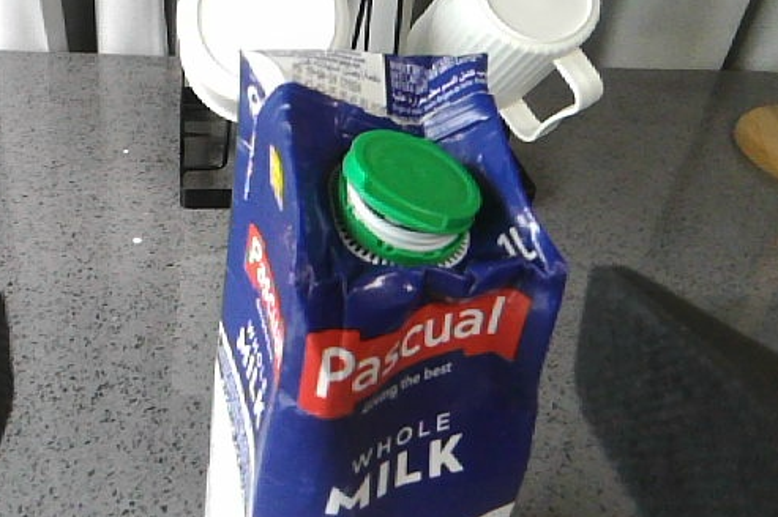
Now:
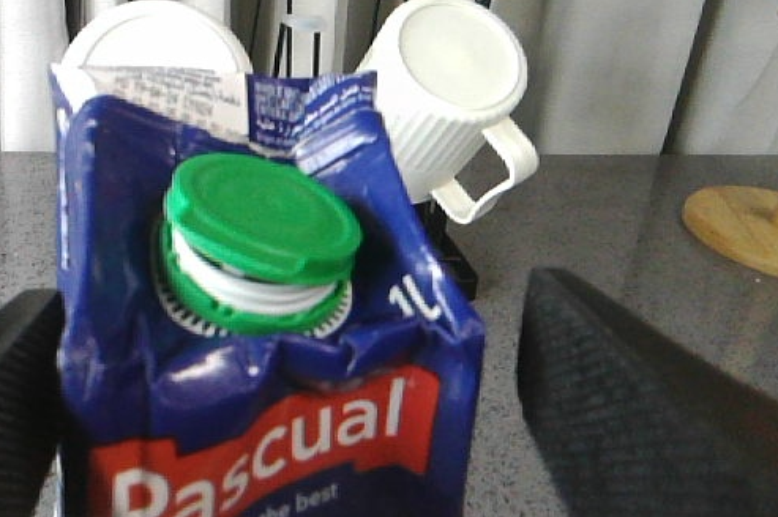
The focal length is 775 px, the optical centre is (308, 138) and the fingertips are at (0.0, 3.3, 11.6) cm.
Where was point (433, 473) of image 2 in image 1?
[519, 359]
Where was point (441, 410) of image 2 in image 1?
[529, 320]
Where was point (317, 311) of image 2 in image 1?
[448, 250]
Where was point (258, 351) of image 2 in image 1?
[411, 276]
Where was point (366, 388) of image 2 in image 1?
[477, 302]
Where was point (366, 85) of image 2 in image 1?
[480, 70]
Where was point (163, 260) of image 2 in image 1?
[342, 209]
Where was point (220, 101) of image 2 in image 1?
[365, 79]
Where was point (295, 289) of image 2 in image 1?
[435, 235]
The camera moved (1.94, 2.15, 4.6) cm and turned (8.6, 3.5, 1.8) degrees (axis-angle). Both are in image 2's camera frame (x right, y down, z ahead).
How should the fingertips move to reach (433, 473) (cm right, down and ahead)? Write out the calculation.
Match in image 1: (519, 359)
Lens distortion: small
Corrected for the turn = (519, 359) rotated by (-8.6, -3.5, -1.8) degrees = (488, 480)
Parallax in x = 488 - 433 = 55 px
Pixels from centre = 488 - 308 = 180 px
Depth = (focal length · move right - pixels from centre · move ahead) / parallax = (775 · 1.94 - 180 · 4.6) / 55 = (1503.5 - 828) / 55 = 675.5 / 55 = 12.3 cm
Right of the camera = (x - centre x) · depth / focal length = (433 - 308) · 12.3 / 775 = 2.0 cm
Down from the camera = (y - centre y) · depth / focal length = (473 - 138) · 12.3 / 775 = 5.3 cm
Offset = (right, down, depth) - fingertips = (2.0, 5.3, 12.3) - (0.0, 3.3, 11.6) = (2.0, 2.0, 0.7) cm
Is that point where the fingertips would close? no
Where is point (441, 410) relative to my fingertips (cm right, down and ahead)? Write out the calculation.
Match in image 1: (529, 320)
Lens distortion: small
Corrected for the turn = (529, 320) rotated by (-8.6, -3.5, -1.8) degrees = (495, 437)
Parallax in x = 495 - 441 = 54 px
Pixels from centre = 495 - 308 = 187 px
Depth = (focal length · move right - pixels from centre · move ahead) / parallax = (775 · 1.94 - 187 · 4.6) / 54 = (1503.5 - 860.2) / 54 = 643.3 / 54 = 11.9 cm
Right of the camera = (x - centre x) · depth / focal length = (441 - 308) · 11.9 / 775 = 2.0 cm
Down from the camera = (y - centre y) · depth / focal length = (410 - 138) · 11.9 / 775 = 4.2 cm
Offset = (right, down, depth) - fingertips = (2.0, 4.2, 11.9) - (0.0, 3.3, 11.6) = (2.0, 0.9, 0.3) cm
Is that point where the fingertips would close? maybe
